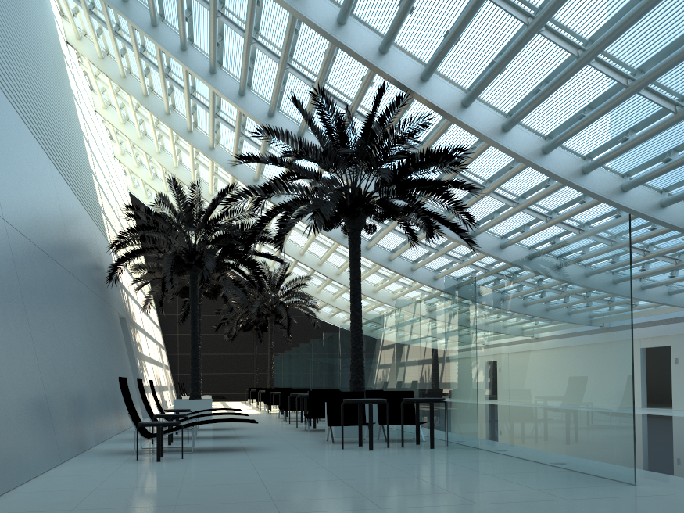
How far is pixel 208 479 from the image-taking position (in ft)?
23.1

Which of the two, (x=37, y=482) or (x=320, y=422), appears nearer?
(x=37, y=482)

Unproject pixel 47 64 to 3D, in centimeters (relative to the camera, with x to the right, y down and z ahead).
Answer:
(-736, -471, 1810)

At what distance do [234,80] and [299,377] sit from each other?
550 inches

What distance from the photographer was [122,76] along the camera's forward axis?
25.4 m

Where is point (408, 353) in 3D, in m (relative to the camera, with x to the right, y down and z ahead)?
(1.29, 1.88, 13.07)

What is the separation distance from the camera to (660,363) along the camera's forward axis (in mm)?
30613

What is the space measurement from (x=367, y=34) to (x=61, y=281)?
7445 mm

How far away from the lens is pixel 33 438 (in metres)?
7.69

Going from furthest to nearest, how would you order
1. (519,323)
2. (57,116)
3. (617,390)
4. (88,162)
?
(88,162) → (57,116) → (519,323) → (617,390)

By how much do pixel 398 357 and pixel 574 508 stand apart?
790 cm

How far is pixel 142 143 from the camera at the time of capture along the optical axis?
3128 centimetres

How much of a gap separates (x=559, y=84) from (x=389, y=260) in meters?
14.3

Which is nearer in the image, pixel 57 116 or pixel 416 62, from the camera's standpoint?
pixel 416 62

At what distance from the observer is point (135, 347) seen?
22.8 metres

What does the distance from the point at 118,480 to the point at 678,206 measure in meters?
12.8

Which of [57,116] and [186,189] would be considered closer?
[57,116]

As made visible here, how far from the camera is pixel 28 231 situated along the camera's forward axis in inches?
413

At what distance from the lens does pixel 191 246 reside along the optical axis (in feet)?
62.6

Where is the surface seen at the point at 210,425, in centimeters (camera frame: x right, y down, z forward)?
(-331, 423, 1672)

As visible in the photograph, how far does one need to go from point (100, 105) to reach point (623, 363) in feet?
94.9

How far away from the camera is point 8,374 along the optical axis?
24.4 feet

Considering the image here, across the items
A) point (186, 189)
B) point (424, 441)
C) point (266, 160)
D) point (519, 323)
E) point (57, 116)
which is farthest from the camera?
point (186, 189)
